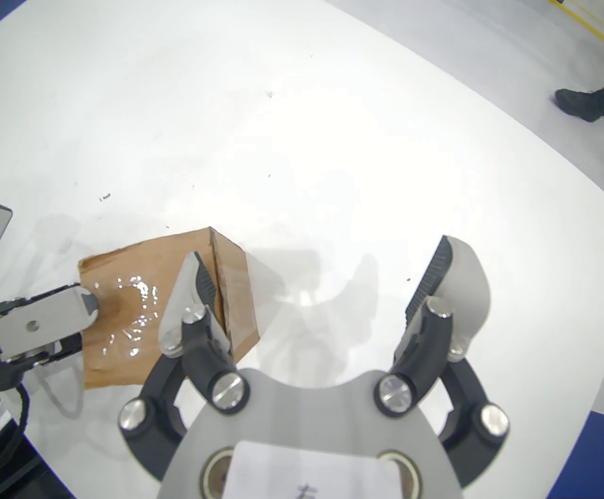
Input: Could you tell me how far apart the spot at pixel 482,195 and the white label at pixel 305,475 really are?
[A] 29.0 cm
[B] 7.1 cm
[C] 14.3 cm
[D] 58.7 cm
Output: [A]
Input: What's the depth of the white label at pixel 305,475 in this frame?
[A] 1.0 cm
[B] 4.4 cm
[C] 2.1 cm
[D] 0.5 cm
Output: [B]
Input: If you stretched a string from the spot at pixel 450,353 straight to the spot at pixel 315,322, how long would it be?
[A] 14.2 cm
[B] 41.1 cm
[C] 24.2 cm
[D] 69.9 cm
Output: [A]
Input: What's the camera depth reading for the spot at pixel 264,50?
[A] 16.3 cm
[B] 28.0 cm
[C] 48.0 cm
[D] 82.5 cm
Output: [B]
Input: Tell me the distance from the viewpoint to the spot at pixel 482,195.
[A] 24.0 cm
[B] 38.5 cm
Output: [A]
